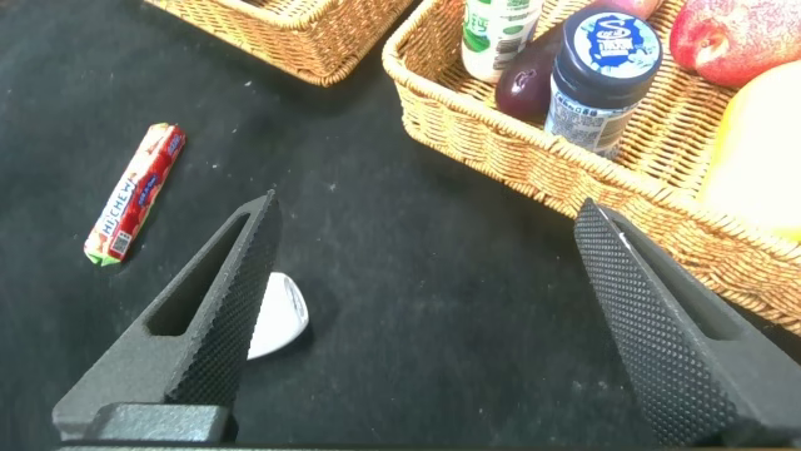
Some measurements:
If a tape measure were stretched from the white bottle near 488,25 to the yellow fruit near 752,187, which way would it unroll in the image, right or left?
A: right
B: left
A: right
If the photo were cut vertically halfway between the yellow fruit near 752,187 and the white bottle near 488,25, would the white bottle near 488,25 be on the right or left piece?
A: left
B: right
A: left
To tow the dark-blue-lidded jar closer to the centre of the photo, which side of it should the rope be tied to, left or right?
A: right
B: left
B: left
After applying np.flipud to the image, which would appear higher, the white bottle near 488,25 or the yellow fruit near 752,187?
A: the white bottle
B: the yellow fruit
B: the yellow fruit
